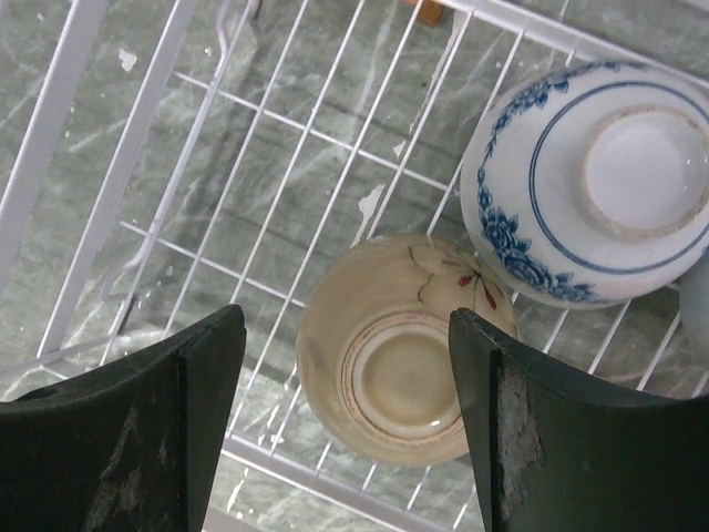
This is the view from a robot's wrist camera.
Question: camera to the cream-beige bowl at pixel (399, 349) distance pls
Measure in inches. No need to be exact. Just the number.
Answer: 7

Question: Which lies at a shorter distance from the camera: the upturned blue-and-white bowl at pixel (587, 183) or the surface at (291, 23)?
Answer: upturned blue-and-white bowl at pixel (587, 183)

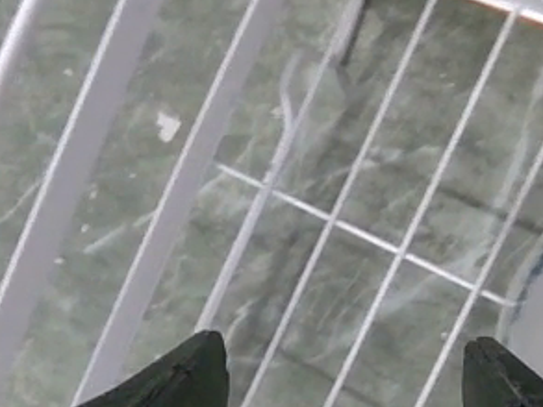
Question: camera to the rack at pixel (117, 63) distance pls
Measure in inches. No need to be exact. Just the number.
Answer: 8

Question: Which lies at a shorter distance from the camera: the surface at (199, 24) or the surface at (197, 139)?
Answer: surface at (197, 139)

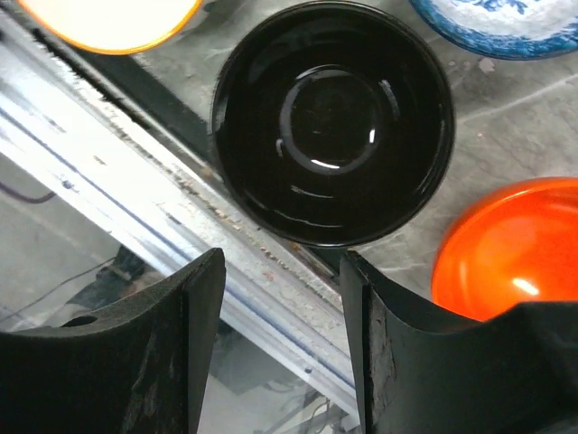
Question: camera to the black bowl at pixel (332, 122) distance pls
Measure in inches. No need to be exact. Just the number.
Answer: 8

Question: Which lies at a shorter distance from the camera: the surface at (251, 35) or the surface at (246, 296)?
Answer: surface at (251, 35)

